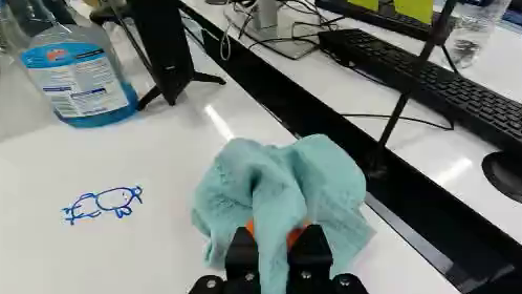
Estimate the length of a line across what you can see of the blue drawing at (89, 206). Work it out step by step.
Real size ≈ 8.7 cm
Endpoints: (62, 211), (140, 199)
Size in pixels = sqrt((140 - 62)^2 + (211 - 199)^2) = 79 px
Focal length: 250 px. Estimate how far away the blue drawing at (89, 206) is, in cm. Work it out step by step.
Distance from the camera = focal length * real size / size in pixels = 250 * 8.7 / 79 = 27.5 cm
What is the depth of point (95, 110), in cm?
35.8
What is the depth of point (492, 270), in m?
0.276
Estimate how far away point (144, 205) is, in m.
0.290
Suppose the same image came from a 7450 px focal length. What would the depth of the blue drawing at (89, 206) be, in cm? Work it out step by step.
Distance from the camera = focal length * real size / size in pixels = 7450 * 8.7 / 79 = 820.4 cm
